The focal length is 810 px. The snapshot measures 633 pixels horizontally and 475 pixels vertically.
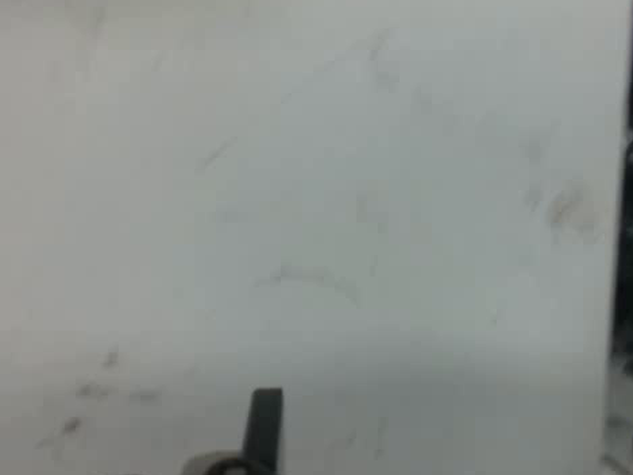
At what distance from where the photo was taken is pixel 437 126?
19.40 inches

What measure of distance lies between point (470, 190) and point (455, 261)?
0.044m

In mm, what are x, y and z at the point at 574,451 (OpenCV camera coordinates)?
(162, 134, 509)

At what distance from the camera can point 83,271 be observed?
483 mm

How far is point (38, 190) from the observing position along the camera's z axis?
479 mm

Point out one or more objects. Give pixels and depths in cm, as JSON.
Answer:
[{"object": "scuffed white table", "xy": [297, 211], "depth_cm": 49.0}]

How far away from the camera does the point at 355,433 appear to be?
500 mm

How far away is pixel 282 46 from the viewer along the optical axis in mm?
484

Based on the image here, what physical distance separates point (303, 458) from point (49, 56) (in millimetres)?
281

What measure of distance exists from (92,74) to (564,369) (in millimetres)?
335

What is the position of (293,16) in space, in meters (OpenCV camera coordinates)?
(-0.013, -0.129, 0.484)

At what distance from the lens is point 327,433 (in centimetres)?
49.8

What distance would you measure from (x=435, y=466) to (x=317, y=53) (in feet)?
0.860

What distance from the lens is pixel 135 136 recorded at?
0.481 meters

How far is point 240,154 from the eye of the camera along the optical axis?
19.14 inches
